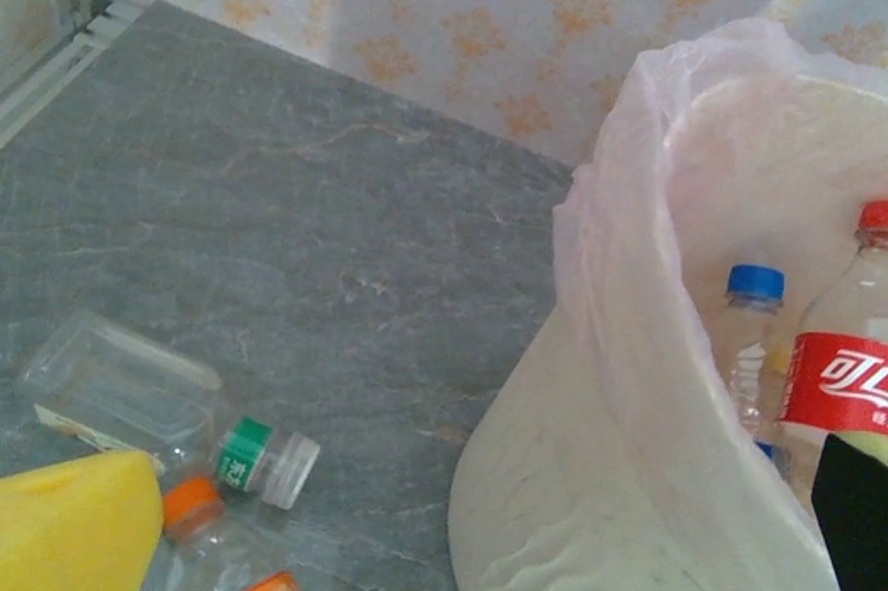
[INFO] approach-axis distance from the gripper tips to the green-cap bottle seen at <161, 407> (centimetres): 21.5
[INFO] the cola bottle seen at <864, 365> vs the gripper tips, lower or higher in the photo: higher
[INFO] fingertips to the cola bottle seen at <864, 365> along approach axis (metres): 0.174
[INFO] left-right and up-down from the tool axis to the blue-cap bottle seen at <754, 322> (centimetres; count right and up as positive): [15.0, -14.1]
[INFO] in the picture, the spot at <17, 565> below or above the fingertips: below
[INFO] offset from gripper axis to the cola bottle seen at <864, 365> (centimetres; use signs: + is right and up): [17.1, -11.6]
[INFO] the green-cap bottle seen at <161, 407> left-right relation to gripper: left
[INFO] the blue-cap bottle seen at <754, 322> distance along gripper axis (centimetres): 24.3
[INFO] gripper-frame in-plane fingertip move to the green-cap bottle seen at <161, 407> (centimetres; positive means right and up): [-17.9, -18.2]
